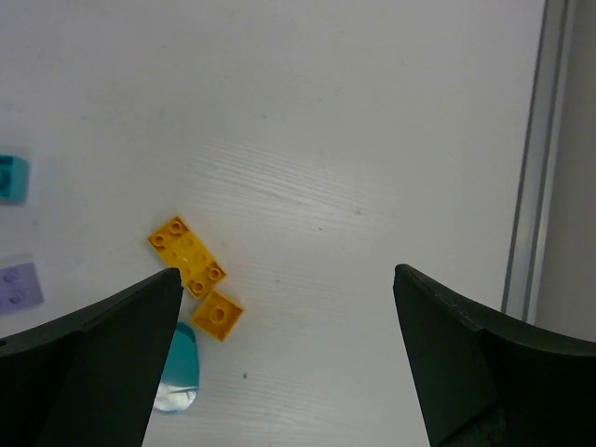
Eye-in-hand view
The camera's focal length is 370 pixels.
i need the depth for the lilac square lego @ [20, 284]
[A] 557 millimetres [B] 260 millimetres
B
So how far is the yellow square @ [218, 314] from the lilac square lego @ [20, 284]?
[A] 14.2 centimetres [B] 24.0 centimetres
A
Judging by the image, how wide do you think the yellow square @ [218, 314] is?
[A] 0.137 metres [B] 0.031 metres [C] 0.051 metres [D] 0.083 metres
B
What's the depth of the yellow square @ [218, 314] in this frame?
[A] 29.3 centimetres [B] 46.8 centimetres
A
